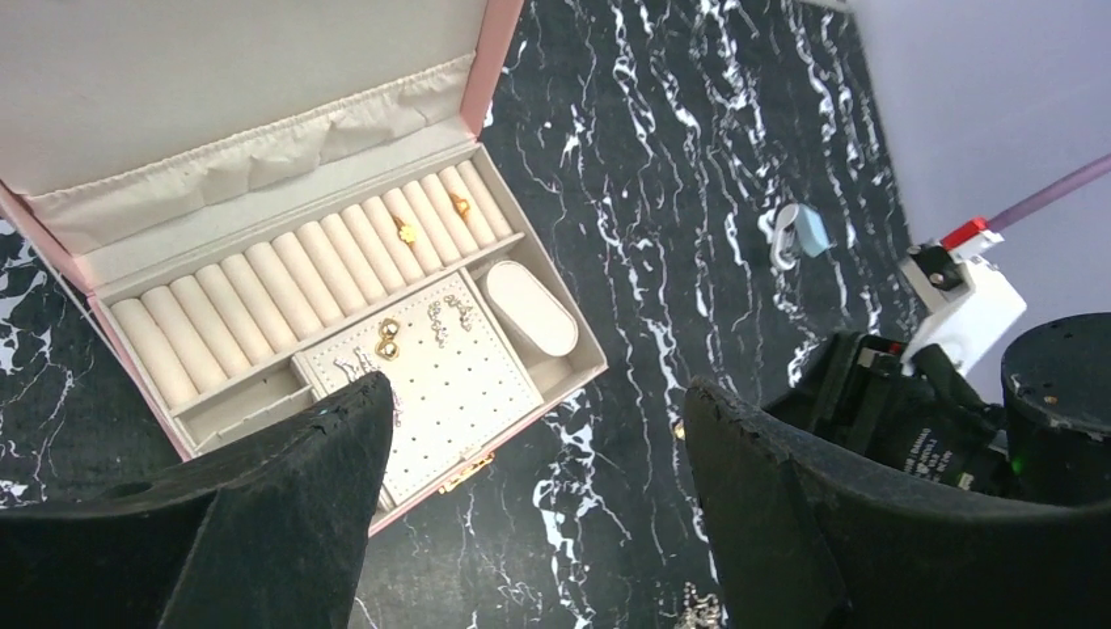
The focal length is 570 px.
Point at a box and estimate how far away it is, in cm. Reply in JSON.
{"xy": [256, 190], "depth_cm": 30.1}
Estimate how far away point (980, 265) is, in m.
0.274
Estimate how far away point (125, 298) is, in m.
0.273
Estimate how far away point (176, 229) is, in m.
0.281
